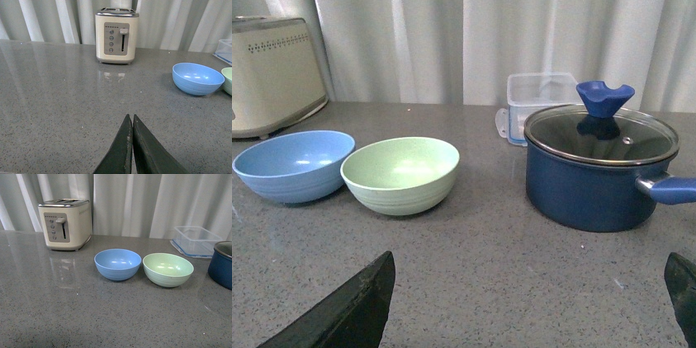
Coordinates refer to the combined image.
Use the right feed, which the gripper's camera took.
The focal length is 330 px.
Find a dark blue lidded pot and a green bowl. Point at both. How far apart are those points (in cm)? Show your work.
Dark blue lidded pot: at (603, 168), depth ~ 30.6 cm
Green bowl: at (401, 173), depth ~ 43.6 cm
Difference in the image plane ~ 22.5 cm
Depth difference = 43.6 - 30.6 = 13.0 cm
Distance = sqrt(difference in the image plane**2 + depth difference**2) = sqrt(22.5**2 + 13.0**2) = 26.0 cm
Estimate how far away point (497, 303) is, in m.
0.276
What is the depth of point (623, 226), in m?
0.354
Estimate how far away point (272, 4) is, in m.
0.679
